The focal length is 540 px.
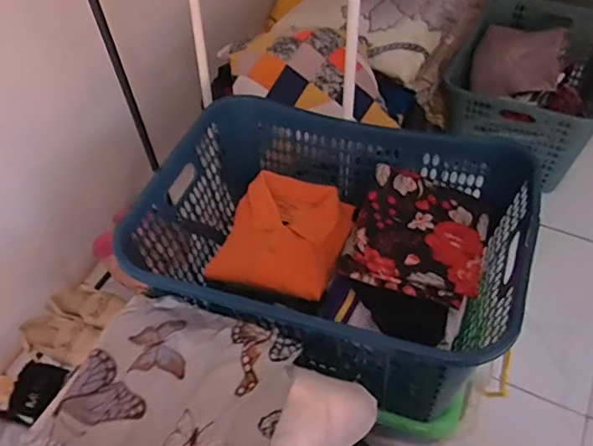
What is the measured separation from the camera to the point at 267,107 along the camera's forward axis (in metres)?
0.99

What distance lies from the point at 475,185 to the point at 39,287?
103.3 cm

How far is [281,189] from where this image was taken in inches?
41.81

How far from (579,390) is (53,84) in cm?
136.1

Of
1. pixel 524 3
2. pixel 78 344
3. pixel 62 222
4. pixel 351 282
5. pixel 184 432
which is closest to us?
pixel 184 432

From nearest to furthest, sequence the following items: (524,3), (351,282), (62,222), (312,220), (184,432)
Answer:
(184,432) → (351,282) → (312,220) → (62,222) → (524,3)

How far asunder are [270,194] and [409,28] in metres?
0.67

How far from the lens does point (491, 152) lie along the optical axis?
2.952 feet

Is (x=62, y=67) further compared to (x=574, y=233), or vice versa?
(x=574, y=233)

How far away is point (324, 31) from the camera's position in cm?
127.6

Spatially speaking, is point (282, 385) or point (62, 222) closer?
point (282, 385)

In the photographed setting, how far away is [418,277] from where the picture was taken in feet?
2.72

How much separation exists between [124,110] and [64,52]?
18.2cm

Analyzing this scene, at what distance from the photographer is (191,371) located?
0.68 meters

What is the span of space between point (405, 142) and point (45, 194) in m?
0.84

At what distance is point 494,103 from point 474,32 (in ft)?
1.04

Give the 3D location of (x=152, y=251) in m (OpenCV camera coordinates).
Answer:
(-0.229, 0.045, 0.864)

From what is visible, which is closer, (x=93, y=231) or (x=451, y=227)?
(x=451, y=227)

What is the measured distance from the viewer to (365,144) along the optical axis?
984 mm

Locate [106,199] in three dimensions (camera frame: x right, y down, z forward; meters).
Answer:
(-0.490, -0.062, 1.401)

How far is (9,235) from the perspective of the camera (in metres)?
1.23

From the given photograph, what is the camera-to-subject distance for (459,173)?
37.54 inches

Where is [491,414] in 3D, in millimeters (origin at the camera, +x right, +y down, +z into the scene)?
(409, 402, 1139)
